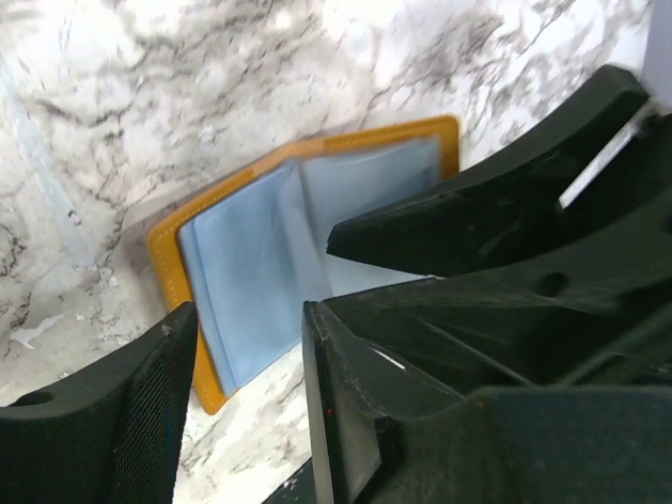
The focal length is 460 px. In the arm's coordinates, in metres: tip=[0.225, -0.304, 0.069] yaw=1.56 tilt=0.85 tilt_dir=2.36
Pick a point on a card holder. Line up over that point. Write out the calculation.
Card holder: at (295, 200)
Spot straight below the gripper: (186, 276)
Gap right in the image ≈ 0.058 m
Gap up in the image ≈ 0.023 m
Image right, in the arm's axes = (cos(yaw), sin(yaw)) = (cos(1.56), sin(1.56)) = (0.011, 1.000)
Image up, in the arm's axes = (-sin(yaw), cos(yaw)) = (-1.000, 0.011)
Move = gap right · image right + gap up · image up = 0.058 · (0.011, 1.000) + 0.023 · (-1.000, 0.011) = (-0.022, 0.058) m
New position = tip + move = (0.225, -0.304) + (-0.022, 0.058) = (0.203, -0.246) m
Distance to move = √((-0.022)² + 0.058²) = 0.062 m
Lined up to begin with (within 0.02 m)? 0.062 ≥ 0.02, so no
